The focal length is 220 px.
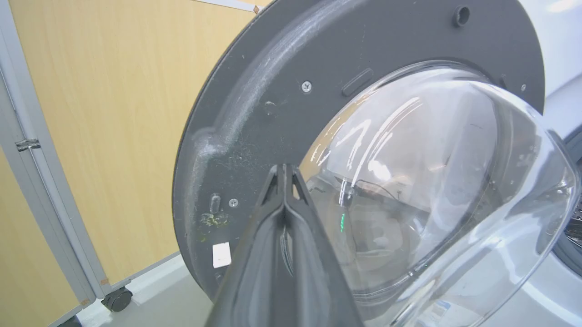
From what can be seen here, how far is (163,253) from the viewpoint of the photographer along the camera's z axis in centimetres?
64.2

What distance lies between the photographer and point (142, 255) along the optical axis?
57.5 centimetres

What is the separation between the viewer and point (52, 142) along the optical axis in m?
0.363

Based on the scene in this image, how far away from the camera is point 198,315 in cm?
60.2

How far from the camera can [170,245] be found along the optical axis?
0.656 m
